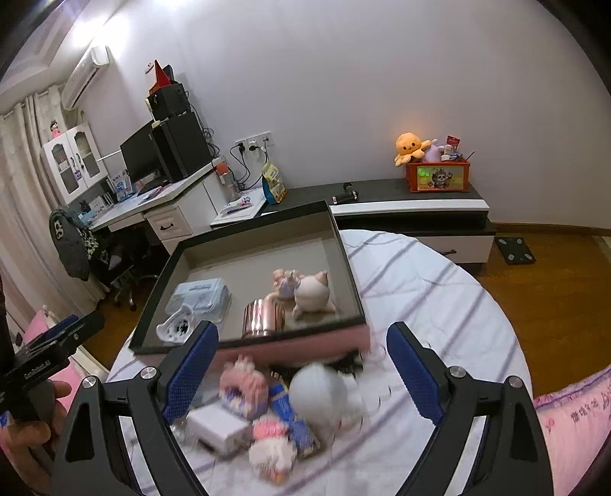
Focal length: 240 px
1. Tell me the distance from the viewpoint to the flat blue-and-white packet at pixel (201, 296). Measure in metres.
0.296 m
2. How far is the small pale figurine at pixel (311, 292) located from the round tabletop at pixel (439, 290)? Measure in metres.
0.152 m
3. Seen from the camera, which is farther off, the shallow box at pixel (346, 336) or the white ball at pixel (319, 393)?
The shallow box
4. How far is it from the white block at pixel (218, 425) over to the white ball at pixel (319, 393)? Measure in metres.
0.106 m
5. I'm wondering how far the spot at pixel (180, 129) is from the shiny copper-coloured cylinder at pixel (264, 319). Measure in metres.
1.326 m
